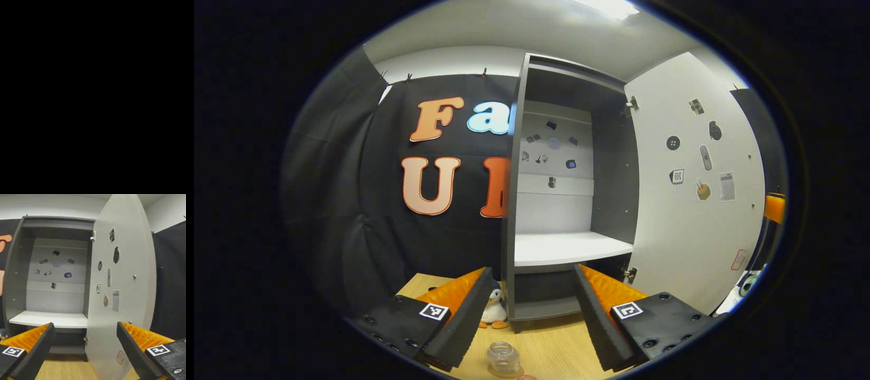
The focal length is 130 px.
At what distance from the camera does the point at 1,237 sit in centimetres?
80.7

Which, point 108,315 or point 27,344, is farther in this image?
point 108,315

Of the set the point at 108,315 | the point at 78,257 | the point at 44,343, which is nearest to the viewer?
the point at 44,343

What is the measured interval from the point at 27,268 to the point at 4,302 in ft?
1.011

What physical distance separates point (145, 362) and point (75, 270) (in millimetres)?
690

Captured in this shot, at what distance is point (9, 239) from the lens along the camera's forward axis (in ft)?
2.713

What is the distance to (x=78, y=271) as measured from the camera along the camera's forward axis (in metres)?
0.730

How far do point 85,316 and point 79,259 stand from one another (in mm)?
369

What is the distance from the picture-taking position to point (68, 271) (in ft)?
2.353

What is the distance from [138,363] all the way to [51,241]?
77.3cm

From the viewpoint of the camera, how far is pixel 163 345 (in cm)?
7.8

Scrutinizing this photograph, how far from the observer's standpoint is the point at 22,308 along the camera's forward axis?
1.889 feet

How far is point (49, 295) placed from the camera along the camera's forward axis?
0.691 metres

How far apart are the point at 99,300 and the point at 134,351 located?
11.81 inches

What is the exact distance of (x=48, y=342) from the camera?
11.8cm

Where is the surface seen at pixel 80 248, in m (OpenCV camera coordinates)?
(-0.076, -0.259, 0.735)

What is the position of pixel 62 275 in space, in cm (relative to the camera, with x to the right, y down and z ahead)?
(-17.2, -7.1, 70.8)

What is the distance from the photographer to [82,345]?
0.569 m

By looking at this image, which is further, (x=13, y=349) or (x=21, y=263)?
(x=21, y=263)

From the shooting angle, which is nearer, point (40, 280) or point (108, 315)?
point (108, 315)

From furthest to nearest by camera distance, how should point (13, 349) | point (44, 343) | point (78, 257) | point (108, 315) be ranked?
1. point (78, 257)
2. point (108, 315)
3. point (44, 343)
4. point (13, 349)

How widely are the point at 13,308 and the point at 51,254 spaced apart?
1.349 feet

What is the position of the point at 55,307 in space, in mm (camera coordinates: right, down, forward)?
(-207, 135, 698)
